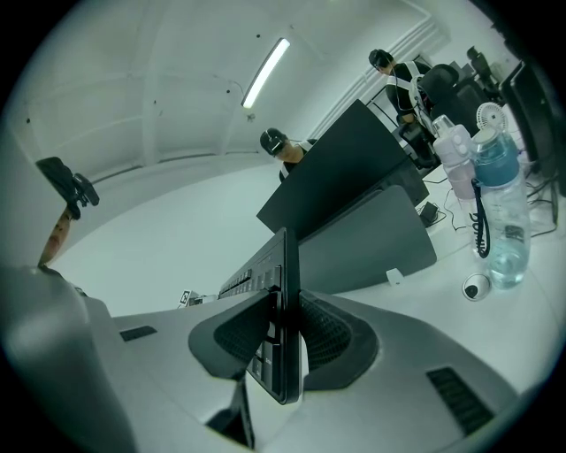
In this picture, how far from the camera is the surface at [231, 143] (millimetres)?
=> 2923 millimetres
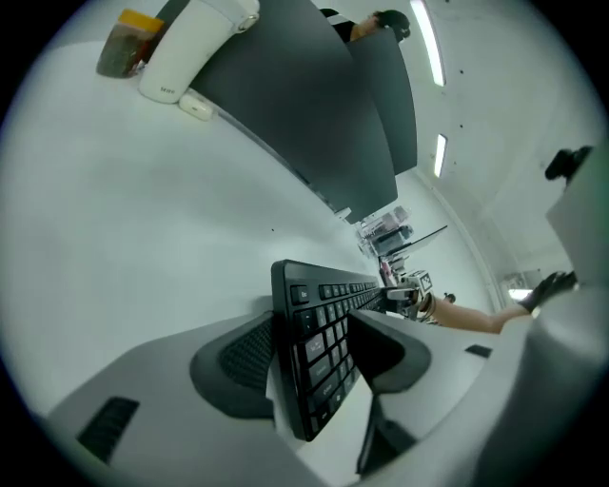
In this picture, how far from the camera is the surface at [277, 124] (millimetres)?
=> 239 millimetres
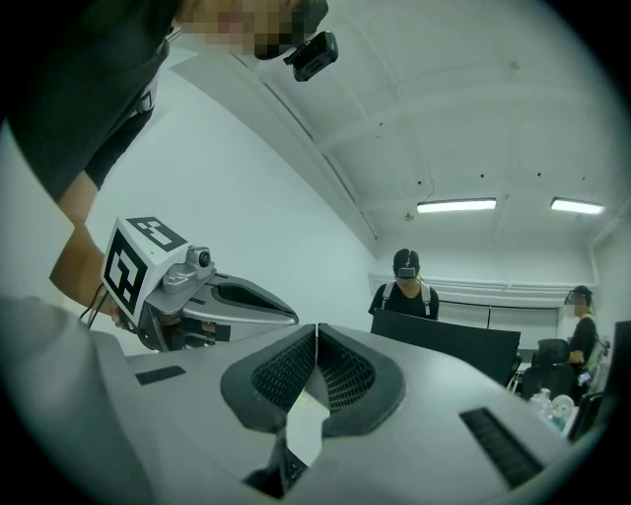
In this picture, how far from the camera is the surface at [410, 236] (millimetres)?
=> 3522 millimetres
